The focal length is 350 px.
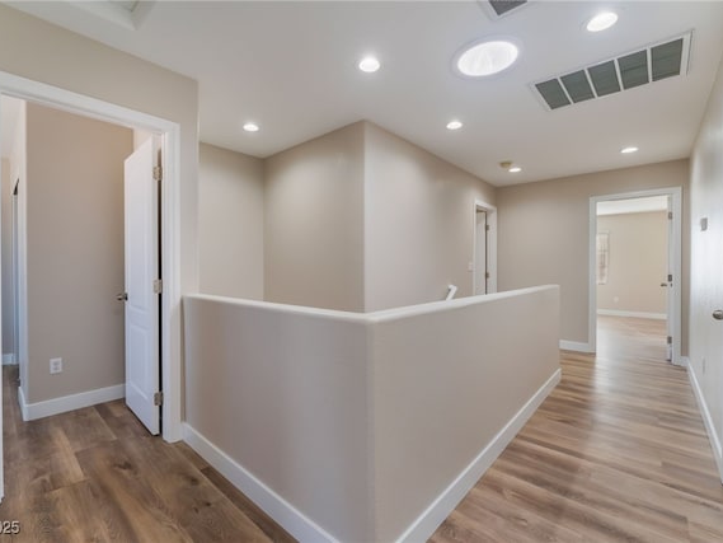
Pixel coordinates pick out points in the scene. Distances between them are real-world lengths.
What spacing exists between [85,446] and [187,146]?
2079 mm

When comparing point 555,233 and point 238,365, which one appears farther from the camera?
point 555,233

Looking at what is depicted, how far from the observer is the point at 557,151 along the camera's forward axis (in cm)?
400

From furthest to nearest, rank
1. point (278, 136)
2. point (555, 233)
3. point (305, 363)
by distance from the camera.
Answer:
point (555, 233)
point (278, 136)
point (305, 363)

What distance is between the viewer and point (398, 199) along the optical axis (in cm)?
347

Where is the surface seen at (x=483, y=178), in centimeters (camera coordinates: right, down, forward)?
(182, -138, 520)

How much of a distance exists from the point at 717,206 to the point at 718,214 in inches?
3.9

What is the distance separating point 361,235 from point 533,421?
1997 mm

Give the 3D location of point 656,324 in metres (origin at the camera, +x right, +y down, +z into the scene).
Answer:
(5.92, 1.08, 7.08)

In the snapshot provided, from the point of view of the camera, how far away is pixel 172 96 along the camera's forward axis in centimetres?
228

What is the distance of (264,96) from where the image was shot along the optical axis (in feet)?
8.67

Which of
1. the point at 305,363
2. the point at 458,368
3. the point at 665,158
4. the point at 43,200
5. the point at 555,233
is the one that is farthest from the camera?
the point at 555,233

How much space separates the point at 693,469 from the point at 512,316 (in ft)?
4.19

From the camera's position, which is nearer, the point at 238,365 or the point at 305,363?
the point at 305,363

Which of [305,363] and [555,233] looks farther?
[555,233]

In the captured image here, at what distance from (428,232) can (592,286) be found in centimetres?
265

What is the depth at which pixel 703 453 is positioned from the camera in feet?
7.31

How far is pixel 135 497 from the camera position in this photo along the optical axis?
1.73 meters

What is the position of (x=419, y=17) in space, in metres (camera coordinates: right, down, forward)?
(0.30, -1.33, 1.82)

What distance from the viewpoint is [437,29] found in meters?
1.92

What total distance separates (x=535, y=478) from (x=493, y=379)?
548mm

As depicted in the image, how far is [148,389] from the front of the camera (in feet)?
7.85

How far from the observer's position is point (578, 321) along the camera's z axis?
16.3ft
